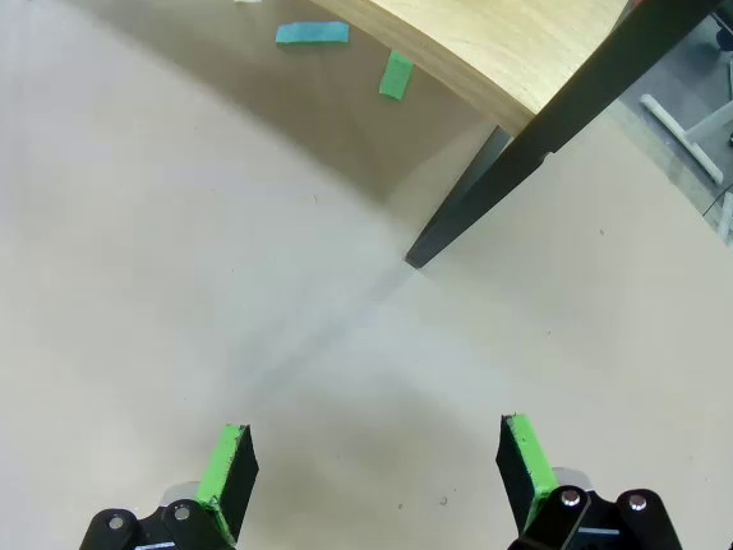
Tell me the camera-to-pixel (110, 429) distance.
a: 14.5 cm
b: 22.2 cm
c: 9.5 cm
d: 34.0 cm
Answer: b: 22.2 cm
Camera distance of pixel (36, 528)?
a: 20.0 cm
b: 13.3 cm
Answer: a: 20.0 cm
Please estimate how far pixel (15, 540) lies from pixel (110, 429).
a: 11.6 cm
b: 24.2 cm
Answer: a: 11.6 cm
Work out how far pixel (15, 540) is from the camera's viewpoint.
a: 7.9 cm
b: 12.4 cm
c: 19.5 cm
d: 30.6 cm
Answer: c: 19.5 cm
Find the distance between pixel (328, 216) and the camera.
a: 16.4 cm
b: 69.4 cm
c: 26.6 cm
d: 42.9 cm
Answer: c: 26.6 cm
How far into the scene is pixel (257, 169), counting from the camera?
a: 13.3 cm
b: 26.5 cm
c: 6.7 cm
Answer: b: 26.5 cm
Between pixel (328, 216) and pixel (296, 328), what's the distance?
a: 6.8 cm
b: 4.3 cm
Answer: a: 6.8 cm
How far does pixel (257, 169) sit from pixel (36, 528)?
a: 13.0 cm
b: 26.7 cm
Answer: b: 26.7 cm
